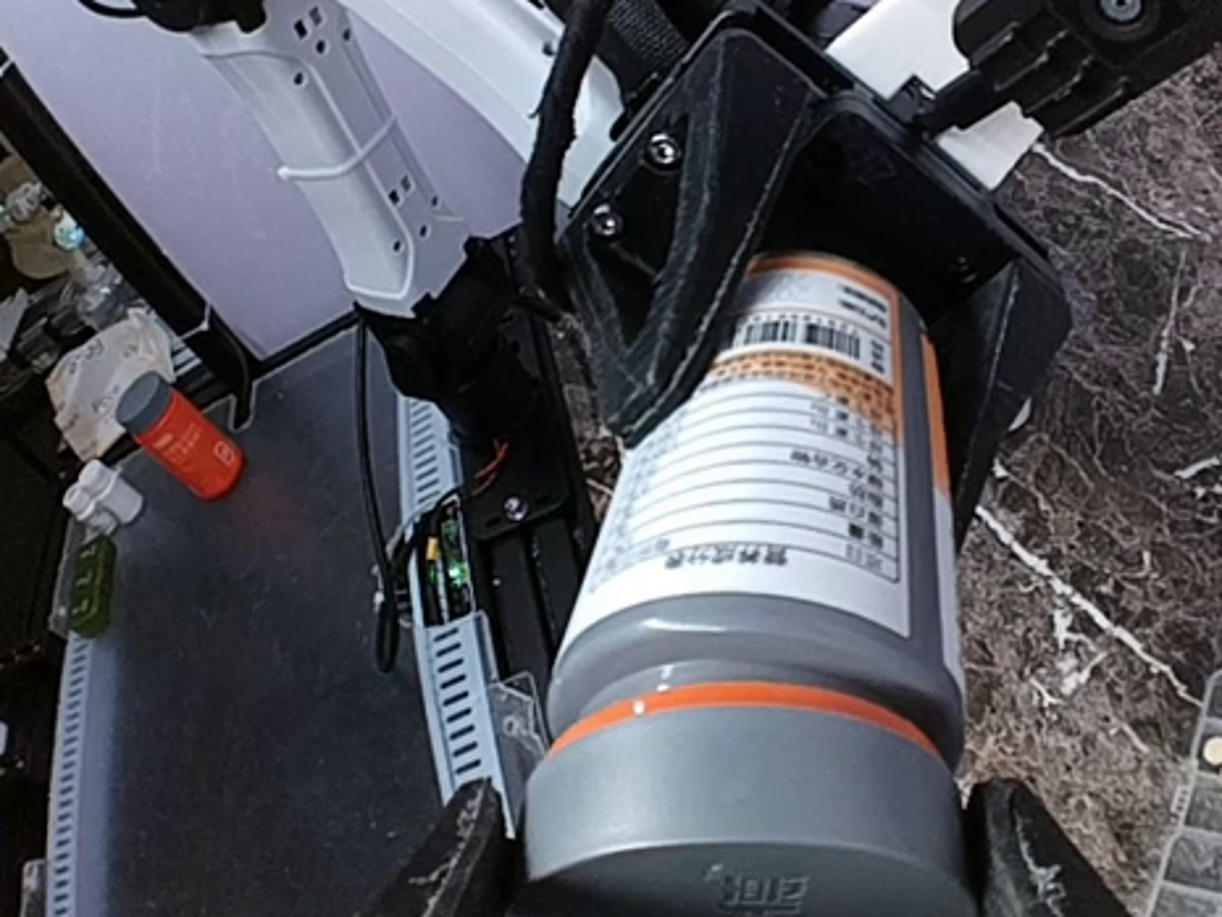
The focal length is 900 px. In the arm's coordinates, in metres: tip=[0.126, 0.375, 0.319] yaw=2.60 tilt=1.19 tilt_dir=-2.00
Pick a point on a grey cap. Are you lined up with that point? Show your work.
Grey cap: at (713, 849)
Spot straight below the gripper: (740, 829)
Gap right in the image ≈ 0.005 m (measured in the arm's xy plane; from this camera angle, the point appears left of the landing spot)
Gap up in the image ≈ -0.008 m
Image right, in the arm's axes = (cos(yaw), sin(yaw)) = (cos(2.60), sin(2.60)) = (-0.857, 0.516)
Image up, in the arm's axes = (-sin(yaw), cos(yaw)) = (-0.516, -0.857)
Move = gap right × image right + gap up × image up = 0.005 × (-0.857, 0.516) + (-0.008) × (-0.516, -0.857) = (0.000, 0.009) m
New position = tip + move = (0.126, 0.375) + (0.000, 0.009) = (0.126, 0.384) m
Length of the move = √(0.000² + 0.009²) = 0.009 m
Lined up (within 0.02 m)? 0.009 < 0.02, so yes
